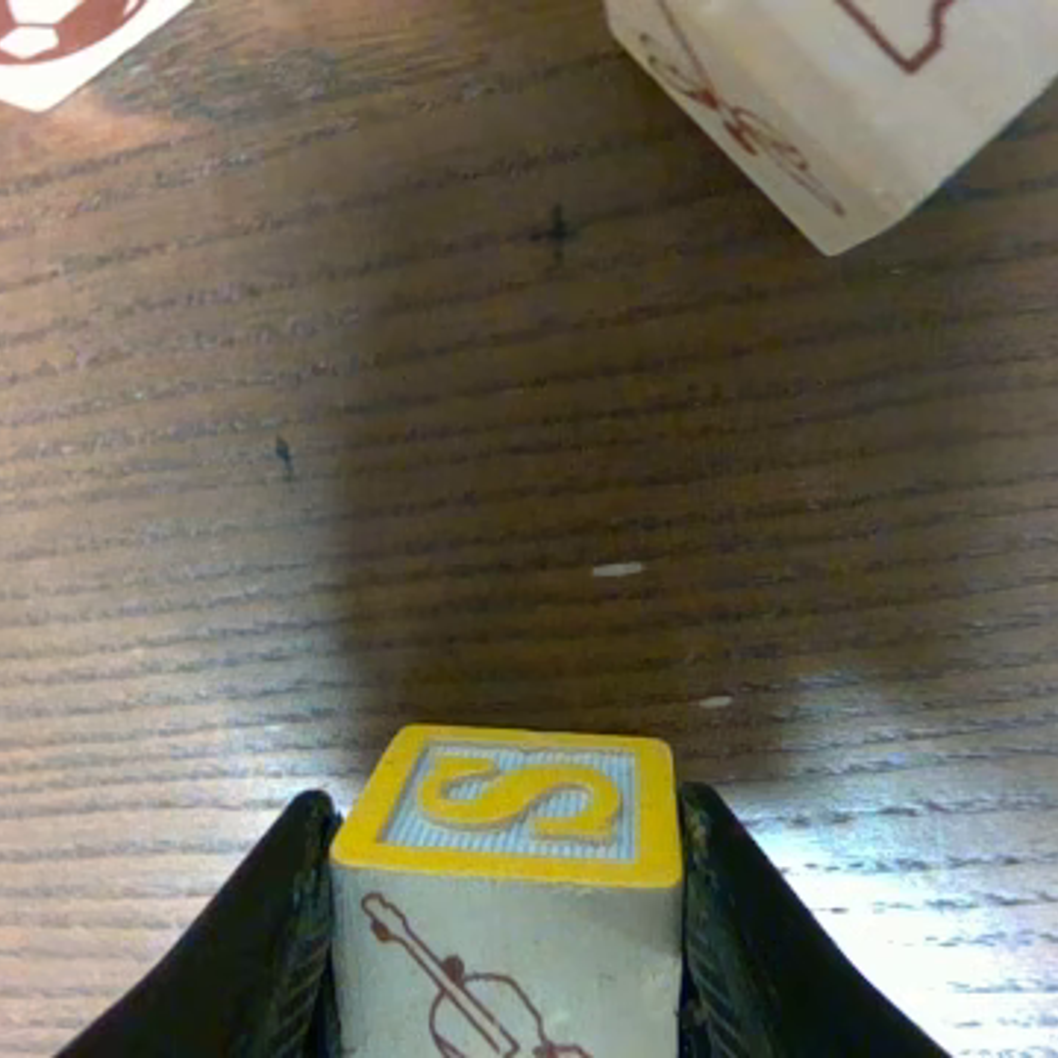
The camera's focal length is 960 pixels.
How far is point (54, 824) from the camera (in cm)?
12.0
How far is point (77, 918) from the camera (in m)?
0.122
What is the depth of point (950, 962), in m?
0.103
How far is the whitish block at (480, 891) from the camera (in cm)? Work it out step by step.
Physical span ≈ 2.8 cm
Edges: (336, 891), (680, 891)
Span in the image = 680 - 336 = 344 px
Distance from the camera = focal length · physical span / span in the image = 960 · 2.8 / 344 = 7.8 cm
